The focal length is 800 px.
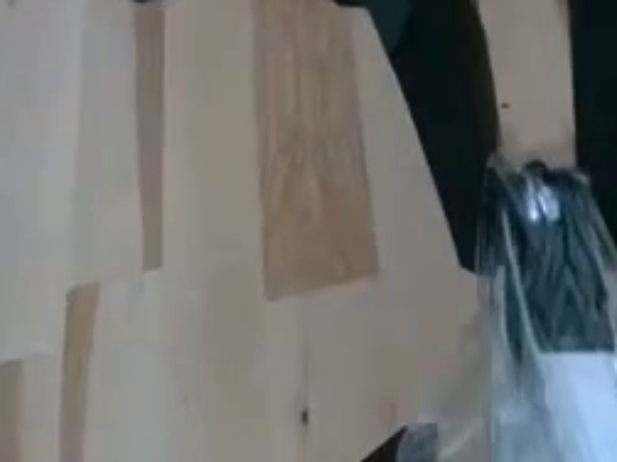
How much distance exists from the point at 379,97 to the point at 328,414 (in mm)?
135

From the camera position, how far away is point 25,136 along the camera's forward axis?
405mm

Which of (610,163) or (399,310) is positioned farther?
(399,310)

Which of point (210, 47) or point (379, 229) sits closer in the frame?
point (379, 229)

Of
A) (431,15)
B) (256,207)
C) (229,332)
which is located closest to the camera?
(431,15)

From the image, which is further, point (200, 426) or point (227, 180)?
point (227, 180)

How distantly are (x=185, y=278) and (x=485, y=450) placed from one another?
0.838ft

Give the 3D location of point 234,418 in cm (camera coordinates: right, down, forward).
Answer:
(-2.6, 6.9, 29.7)

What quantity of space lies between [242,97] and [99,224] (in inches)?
3.23

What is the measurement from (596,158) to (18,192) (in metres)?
0.33

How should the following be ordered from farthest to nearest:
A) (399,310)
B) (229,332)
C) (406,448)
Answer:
(229,332) > (399,310) > (406,448)

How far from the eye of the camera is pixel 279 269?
320 millimetres

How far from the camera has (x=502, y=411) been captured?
0.09 metres

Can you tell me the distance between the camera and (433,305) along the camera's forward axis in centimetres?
28.7

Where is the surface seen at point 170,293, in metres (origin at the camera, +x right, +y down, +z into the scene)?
(-0.053, 0.026, 0.334)

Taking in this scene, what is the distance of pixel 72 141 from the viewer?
0.39 meters

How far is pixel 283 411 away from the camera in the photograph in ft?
0.96

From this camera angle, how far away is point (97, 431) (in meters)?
0.32

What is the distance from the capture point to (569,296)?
99 millimetres

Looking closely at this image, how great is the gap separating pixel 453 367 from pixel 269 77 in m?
0.16

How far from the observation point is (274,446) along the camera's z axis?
0.29m

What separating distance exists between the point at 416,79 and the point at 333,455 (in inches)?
7.29

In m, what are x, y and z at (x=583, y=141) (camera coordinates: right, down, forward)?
(0.040, -0.013, 0.112)
